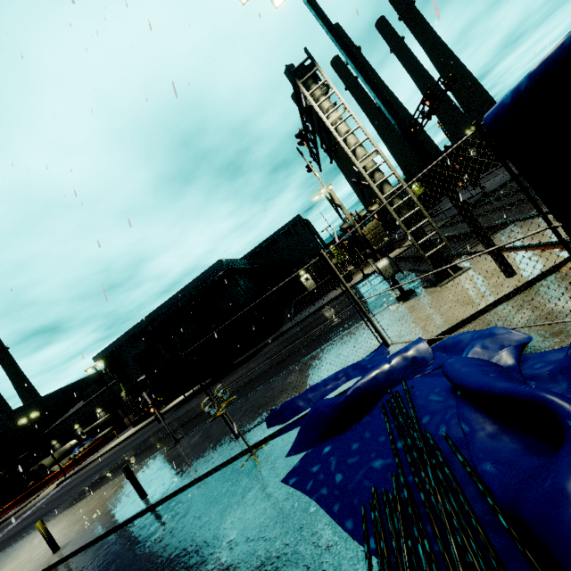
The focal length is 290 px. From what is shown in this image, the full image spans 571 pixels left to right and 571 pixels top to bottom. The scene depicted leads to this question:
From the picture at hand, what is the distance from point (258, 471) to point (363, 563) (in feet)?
12.2

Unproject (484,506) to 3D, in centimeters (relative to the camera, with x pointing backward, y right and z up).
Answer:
(-274, 192, -212)

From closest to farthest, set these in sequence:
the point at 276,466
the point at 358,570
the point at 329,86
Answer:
the point at 358,570, the point at 276,466, the point at 329,86

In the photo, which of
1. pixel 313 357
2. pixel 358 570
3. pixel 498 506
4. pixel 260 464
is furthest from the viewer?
pixel 313 357

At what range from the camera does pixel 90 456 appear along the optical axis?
42094 millimetres

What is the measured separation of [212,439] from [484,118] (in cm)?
1123

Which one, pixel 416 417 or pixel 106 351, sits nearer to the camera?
pixel 416 417

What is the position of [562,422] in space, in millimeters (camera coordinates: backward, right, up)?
(-2457, 2384, -1179)

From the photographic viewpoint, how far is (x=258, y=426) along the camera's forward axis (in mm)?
8430

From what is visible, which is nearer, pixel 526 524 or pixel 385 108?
pixel 526 524

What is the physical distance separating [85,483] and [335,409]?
27376 millimetres

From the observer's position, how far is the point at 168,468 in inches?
408

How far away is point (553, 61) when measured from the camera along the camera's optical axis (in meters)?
2.40

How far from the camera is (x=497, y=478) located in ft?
8.76

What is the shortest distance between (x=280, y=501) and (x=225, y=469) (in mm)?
3257

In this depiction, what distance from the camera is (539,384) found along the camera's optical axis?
11.8ft

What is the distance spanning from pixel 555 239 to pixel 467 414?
6.17 metres

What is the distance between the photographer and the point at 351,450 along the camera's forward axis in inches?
187

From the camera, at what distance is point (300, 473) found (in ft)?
16.7

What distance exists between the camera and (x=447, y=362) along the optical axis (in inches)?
175

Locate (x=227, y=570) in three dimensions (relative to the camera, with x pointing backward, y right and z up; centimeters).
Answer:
(-418, -84, -417)

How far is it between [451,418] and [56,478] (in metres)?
57.9

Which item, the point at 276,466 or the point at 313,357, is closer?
the point at 276,466
